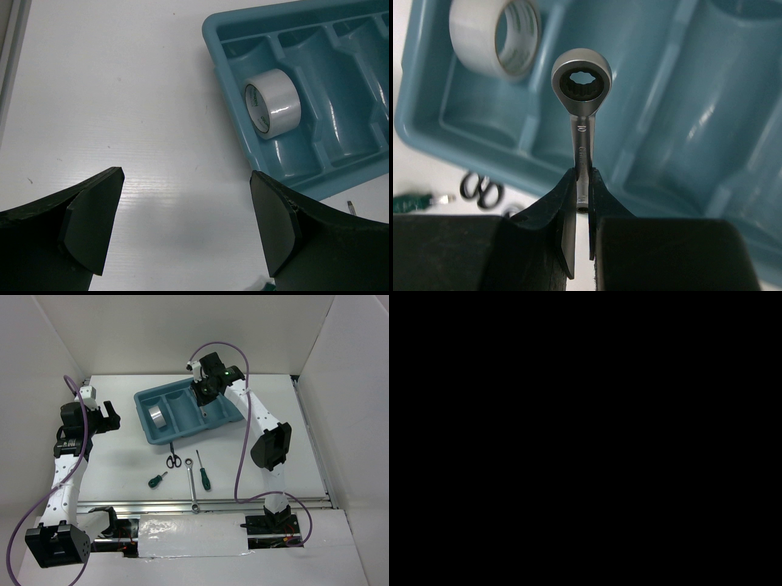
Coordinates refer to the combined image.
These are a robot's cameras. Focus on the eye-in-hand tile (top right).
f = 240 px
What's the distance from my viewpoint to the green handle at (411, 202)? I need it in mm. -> 355
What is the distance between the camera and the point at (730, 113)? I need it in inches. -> 11.2
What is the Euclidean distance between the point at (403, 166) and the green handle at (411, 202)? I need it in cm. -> 6.0
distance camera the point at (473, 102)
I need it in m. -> 0.324
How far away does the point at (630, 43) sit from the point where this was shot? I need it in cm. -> 29.5
